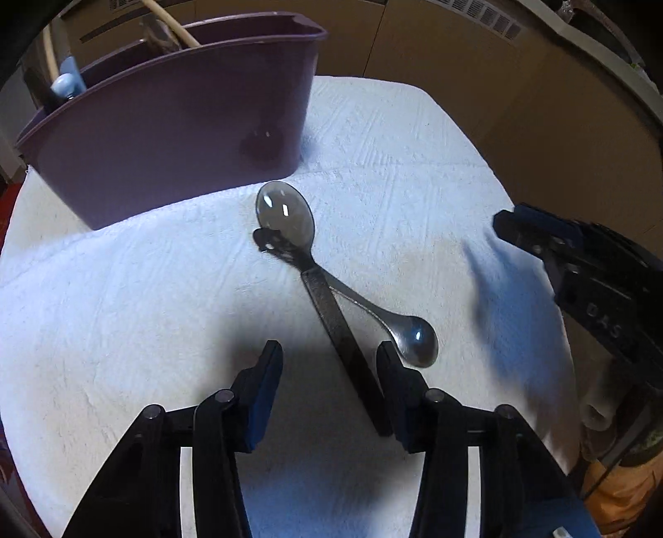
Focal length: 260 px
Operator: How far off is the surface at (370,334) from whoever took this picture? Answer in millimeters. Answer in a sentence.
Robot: The surface at (370,334) lies at roughly 143 mm from the camera.
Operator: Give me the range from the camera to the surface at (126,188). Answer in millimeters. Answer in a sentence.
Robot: The distance from the camera to the surface at (126,188) is 115 mm.
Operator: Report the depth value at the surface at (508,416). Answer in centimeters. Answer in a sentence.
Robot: Looking through the camera, the surface at (508,416) is about 5.7 cm away.
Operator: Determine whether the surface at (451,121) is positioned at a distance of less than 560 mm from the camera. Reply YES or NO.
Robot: YES
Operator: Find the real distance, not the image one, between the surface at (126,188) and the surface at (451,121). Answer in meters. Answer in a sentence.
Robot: As the crow flies, the surface at (126,188) to the surface at (451,121) is 0.346 m.
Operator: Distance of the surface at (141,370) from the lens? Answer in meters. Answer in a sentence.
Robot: Looking through the camera, the surface at (141,370) is about 0.110 m away.
